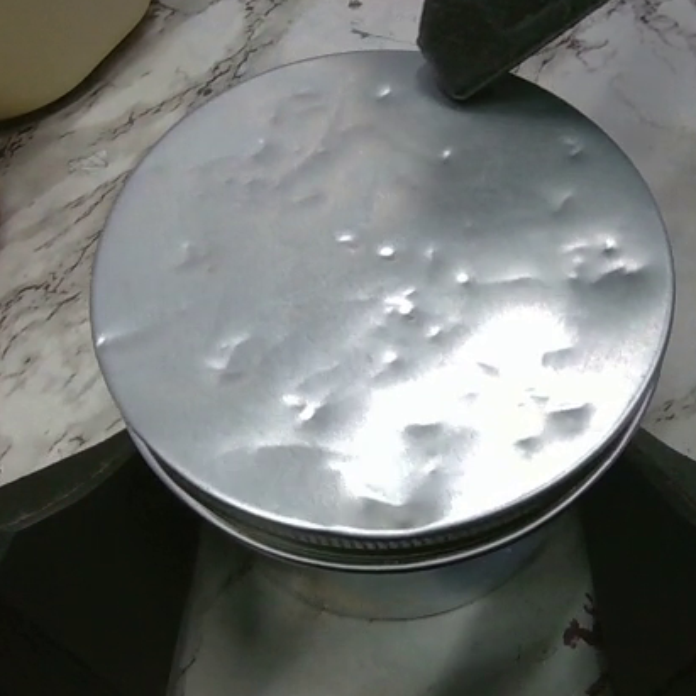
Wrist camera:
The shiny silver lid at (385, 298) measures 79 millimetres across.
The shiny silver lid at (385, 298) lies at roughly 90 millimetres from the camera.
